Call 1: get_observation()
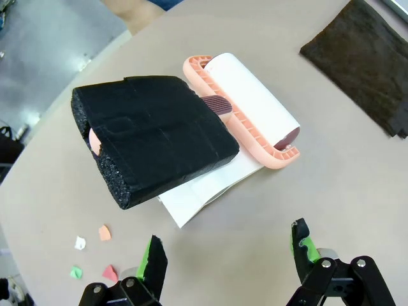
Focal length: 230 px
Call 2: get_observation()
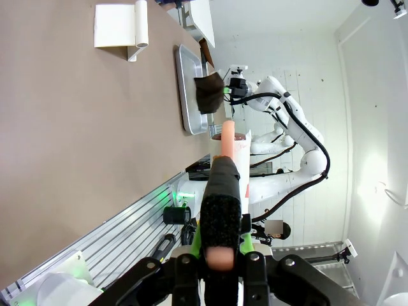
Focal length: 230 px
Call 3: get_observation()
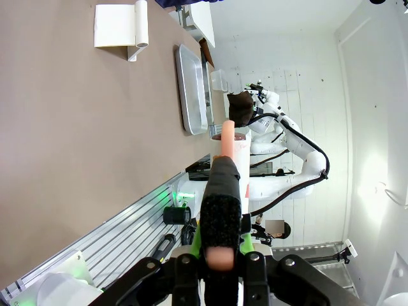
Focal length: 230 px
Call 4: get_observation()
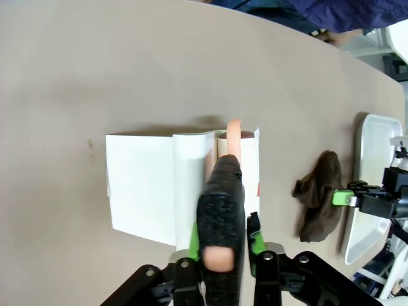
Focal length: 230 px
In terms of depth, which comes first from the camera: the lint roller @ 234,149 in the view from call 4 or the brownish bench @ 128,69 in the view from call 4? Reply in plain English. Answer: Going with the lint roller.
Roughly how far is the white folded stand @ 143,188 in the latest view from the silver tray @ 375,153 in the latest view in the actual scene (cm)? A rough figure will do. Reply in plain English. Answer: About 55cm apart.
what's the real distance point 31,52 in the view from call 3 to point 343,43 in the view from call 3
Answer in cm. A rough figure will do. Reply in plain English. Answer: Close to 413cm.
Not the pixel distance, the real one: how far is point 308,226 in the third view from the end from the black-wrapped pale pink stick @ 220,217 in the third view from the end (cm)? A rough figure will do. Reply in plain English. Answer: Straight line: 473cm.
